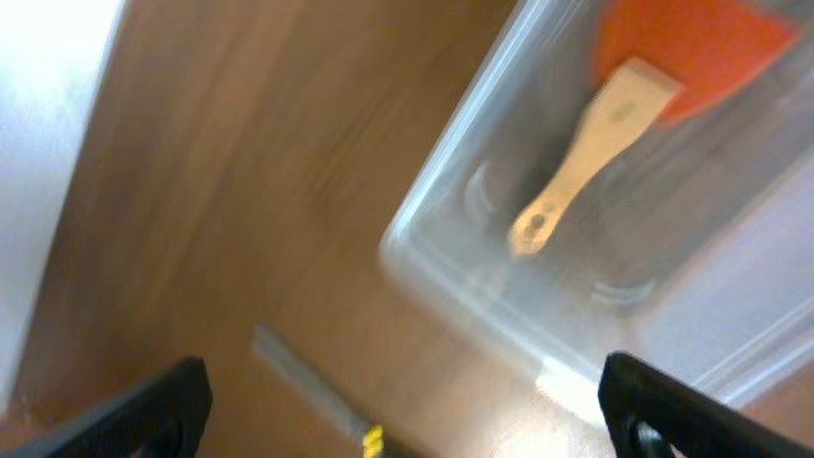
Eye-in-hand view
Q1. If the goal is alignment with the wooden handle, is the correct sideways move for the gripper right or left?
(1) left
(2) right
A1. 2

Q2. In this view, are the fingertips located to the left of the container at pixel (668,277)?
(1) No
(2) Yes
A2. 2

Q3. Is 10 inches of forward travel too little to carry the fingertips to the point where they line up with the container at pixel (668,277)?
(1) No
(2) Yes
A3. 1

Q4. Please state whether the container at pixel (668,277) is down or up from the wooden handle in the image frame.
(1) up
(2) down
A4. 2

